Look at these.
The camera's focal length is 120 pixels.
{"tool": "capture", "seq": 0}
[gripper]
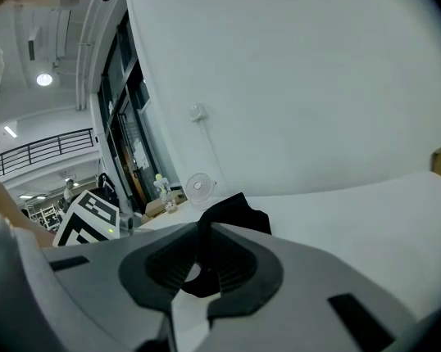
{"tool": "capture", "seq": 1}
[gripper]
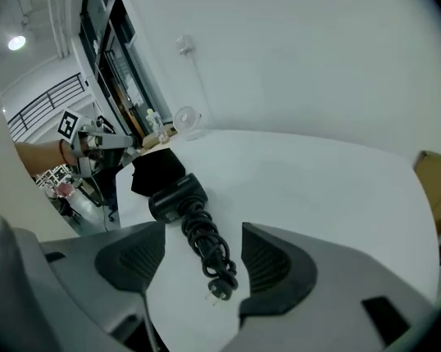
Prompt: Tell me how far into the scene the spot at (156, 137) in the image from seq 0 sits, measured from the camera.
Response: 154.3 centimetres

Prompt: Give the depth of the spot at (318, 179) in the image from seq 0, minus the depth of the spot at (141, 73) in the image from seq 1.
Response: -71.8 centimetres

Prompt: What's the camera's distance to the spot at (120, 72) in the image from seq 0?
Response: 158.0 centimetres

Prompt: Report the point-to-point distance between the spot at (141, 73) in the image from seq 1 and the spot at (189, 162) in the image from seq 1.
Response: 180.1 centimetres

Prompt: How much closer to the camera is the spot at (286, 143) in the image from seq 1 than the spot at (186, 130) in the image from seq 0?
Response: 34.0 centimetres

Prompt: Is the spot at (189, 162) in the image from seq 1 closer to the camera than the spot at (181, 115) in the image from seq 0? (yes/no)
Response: yes

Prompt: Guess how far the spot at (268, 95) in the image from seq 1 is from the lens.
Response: 45.4 centimetres

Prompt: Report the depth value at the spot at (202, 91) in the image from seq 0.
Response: 57.7 centimetres

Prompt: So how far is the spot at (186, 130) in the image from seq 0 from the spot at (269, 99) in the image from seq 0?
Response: 51.0 centimetres

